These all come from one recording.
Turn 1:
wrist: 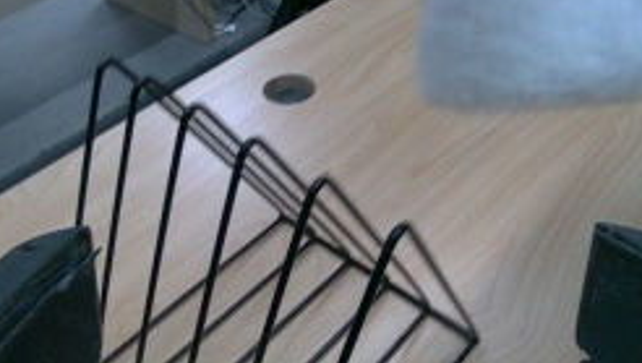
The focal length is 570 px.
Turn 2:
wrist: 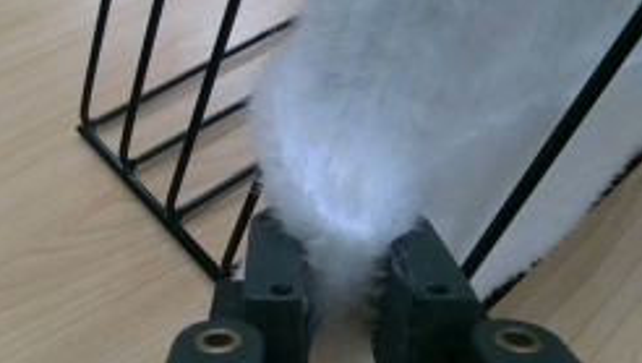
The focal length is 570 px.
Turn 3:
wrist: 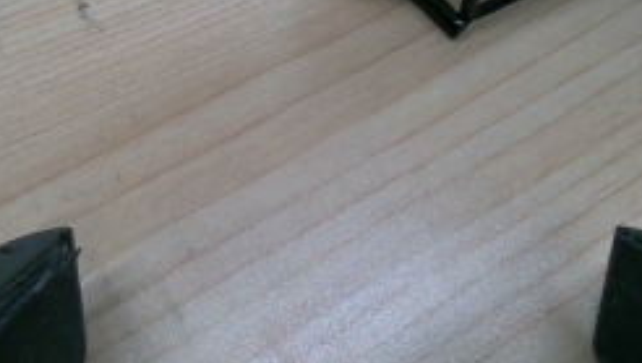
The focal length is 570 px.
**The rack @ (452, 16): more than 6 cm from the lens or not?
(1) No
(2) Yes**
(2) Yes

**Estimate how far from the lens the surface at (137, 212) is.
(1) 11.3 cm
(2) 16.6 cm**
(1) 11.3 cm

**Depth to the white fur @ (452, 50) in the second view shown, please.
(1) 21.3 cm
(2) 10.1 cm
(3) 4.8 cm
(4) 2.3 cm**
(2) 10.1 cm

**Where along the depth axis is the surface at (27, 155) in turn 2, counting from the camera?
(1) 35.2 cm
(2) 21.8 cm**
(2) 21.8 cm

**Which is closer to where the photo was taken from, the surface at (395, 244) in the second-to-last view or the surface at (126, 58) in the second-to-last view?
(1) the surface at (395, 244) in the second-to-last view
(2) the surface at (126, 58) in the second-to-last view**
(1) the surface at (395, 244) in the second-to-last view

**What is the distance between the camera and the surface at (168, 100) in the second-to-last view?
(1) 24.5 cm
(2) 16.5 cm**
(1) 24.5 cm

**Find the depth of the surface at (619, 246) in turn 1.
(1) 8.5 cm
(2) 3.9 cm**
(1) 8.5 cm

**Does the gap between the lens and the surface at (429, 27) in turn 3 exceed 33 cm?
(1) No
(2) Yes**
(1) No

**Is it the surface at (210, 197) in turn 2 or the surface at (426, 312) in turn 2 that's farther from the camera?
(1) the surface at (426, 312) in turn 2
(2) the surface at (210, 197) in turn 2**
(2) the surface at (210, 197) in turn 2

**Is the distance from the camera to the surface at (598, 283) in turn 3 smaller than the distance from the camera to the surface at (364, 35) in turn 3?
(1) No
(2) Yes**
(2) Yes

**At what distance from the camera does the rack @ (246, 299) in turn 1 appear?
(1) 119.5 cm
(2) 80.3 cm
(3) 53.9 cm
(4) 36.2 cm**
(4) 36.2 cm

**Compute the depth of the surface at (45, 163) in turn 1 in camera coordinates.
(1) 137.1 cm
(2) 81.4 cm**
(1) 137.1 cm

